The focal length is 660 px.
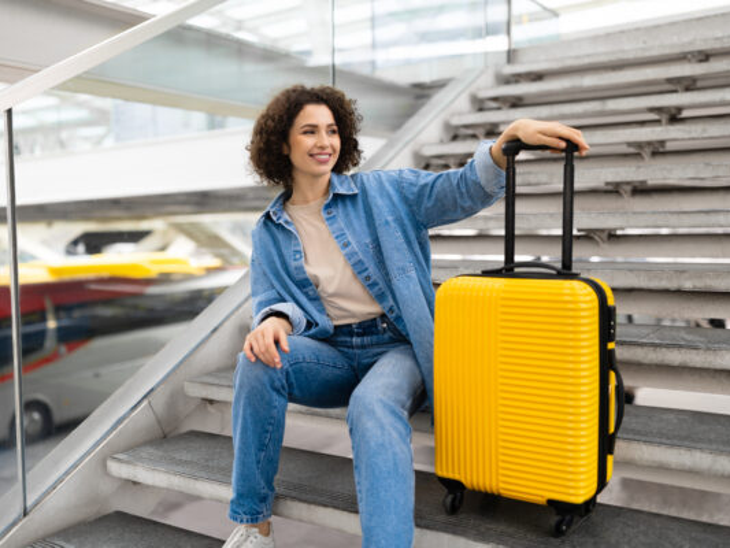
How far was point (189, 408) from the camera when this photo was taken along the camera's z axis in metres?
2.05

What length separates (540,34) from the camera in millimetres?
4818

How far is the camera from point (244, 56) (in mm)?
2701

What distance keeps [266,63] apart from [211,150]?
435 mm

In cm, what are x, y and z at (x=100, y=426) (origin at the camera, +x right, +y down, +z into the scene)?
(-74, 43, 186)

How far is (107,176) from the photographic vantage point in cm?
290

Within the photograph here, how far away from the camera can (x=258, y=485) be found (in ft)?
4.60

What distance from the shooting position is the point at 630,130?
2651 millimetres

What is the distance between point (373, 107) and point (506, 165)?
6.58 ft

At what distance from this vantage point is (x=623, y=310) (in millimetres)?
2032

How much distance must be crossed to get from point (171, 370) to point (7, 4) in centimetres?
175

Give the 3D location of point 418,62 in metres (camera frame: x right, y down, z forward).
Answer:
(0.30, -1.18, 3.69)

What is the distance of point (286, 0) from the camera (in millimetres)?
2968

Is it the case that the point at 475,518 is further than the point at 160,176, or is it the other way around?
the point at 160,176

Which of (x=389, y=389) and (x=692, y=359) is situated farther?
(x=692, y=359)

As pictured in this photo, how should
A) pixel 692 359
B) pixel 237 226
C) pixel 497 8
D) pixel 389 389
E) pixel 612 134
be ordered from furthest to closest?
pixel 497 8
pixel 237 226
pixel 612 134
pixel 692 359
pixel 389 389

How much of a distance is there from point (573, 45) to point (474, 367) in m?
3.13

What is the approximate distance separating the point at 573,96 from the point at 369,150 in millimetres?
1137

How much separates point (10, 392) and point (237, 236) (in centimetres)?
150

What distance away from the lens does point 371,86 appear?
10.8 feet

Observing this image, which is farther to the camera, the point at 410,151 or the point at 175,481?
the point at 410,151

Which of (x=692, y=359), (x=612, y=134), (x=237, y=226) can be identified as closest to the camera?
(x=692, y=359)

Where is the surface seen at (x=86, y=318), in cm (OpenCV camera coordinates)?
(-217, 35, 515)
